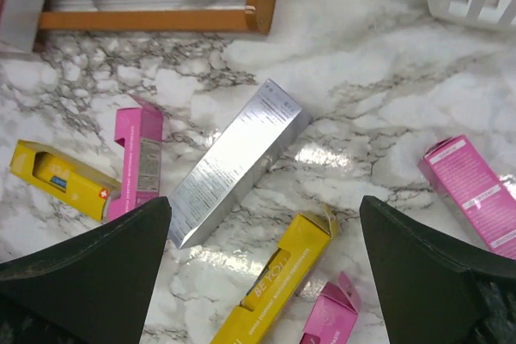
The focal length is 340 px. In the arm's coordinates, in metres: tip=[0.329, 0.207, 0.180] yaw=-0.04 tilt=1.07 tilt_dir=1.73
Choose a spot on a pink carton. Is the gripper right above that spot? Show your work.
Pink carton: pixel (452, 166)
Going straight down, the gripper lands at: (329, 210)
Offset right in the picture ≈ 0.095 m
Offset up in the picture ≈ 0.029 m
Picture right, in the arm's axes = (cos(yaw), sin(yaw)) = (cos(-0.04), sin(-0.04)) = (0.999, -0.040)
Picture up, in the arm's axes = (-sin(yaw), cos(yaw)) = (0.040, 0.999)
Move = offset right · picture right + offset up · picture up = 0.095 · (0.999, -0.040) + 0.029 · (0.040, 0.999) = (0.096, 0.025) m
New position = tip + move = (0.329, 0.207) + (0.096, 0.025) = (0.425, 0.232) m
Length of the move = √(0.096² + 0.025²) = 0.099 m
Lined up (within 0.02 m)? 0.099 ≥ 0.02, so no
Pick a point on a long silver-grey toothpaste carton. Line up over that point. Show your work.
Long silver-grey toothpaste carton: pixel (271, 120)
Going straight down, the gripper lands at: (329, 210)
Offset right in the picture ≈ -0.040 m
Offset up in the picture ≈ 0.076 m
Picture right, in the arm's axes = (cos(yaw), sin(yaw)) = (cos(-0.04), sin(-0.04)) = (0.999, -0.040)
Picture up, in the arm's axes = (-sin(yaw), cos(yaw)) = (0.040, 0.999)
Move = offset right · picture right + offset up · picture up = -0.040 · (0.999, -0.040) + 0.076 · (0.040, 0.999) = (-0.037, 0.078) m
New position = tip + move = (0.329, 0.207) + (-0.037, 0.078) = (0.292, 0.285) m
Length of the move = √((-0.037)² + 0.078²) = 0.086 m
Lined up to begin with (within 0.02 m)? 0.086 ≥ 0.02, so no
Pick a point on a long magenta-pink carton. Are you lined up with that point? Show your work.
Long magenta-pink carton: pixel (138, 128)
Going straight down, the gripper lands at: (329, 210)
Offset right in the picture ≈ -0.182 m
Offset up in the picture ≈ 0.085 m
Picture right, in the arm's axes = (cos(yaw), sin(yaw)) = (cos(-0.04), sin(-0.04)) = (0.999, -0.040)
Picture up, in the arm's axes = (-sin(yaw), cos(yaw)) = (0.040, 0.999)
Move = offset right · picture right + offset up · picture up = -0.182 · (0.999, -0.040) + 0.085 · (0.040, 0.999) = (-0.178, 0.092) m
New position = tip + move = (0.329, 0.207) + (-0.178, 0.092) = (0.151, 0.299) m
Length of the move = √((-0.178)² + 0.092²) = 0.200 m
Lined up (within 0.02 m)? 0.200 ≥ 0.02, so no
